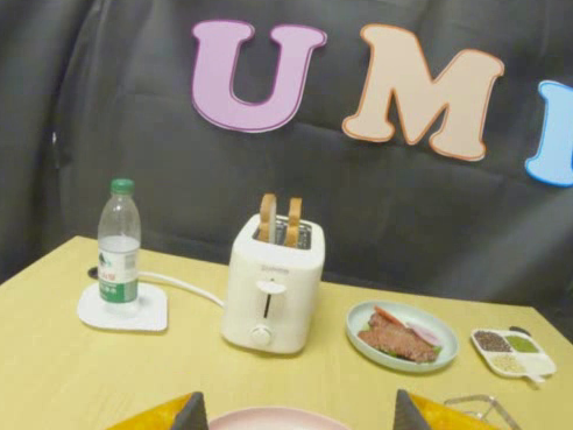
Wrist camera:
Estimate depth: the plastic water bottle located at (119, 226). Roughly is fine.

0.46 meters

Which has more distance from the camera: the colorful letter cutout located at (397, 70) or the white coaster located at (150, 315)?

the colorful letter cutout

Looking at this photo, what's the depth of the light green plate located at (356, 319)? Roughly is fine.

0.64 meters

